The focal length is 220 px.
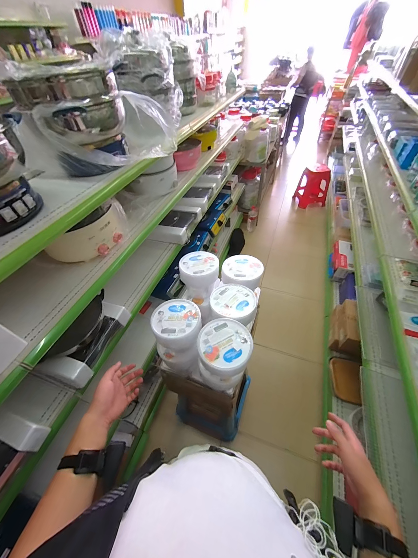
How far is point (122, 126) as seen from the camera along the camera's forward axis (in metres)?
0.768

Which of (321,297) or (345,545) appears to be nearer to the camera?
(345,545)

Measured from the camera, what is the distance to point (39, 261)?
2.566 ft

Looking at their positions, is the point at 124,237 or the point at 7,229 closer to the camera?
the point at 7,229

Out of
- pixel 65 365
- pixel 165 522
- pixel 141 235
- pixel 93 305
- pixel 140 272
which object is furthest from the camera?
pixel 140 272

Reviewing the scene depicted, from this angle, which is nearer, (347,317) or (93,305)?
(93,305)

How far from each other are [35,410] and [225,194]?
2059mm

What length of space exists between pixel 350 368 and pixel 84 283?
1.552m

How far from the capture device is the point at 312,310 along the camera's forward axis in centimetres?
190.8

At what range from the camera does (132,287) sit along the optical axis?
1129 mm

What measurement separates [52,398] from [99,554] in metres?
0.756

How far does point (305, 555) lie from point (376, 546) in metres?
0.242

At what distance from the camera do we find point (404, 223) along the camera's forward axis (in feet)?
4.522

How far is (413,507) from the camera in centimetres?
76.5

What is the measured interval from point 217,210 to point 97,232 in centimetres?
136.4

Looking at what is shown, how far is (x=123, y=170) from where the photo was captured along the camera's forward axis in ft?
2.537

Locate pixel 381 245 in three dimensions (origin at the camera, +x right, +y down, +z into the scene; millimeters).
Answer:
(1005, -196, 1272)

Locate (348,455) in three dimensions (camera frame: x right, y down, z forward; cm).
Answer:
(28.5, 36.0, 44.6)

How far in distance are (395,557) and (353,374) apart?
1163 mm

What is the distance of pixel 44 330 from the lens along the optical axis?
656mm

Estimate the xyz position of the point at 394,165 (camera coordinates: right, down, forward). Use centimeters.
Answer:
(117.3, -71.6, 138.2)

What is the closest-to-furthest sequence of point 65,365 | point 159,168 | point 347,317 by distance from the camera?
point 65,365 → point 159,168 → point 347,317

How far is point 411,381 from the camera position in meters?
0.806
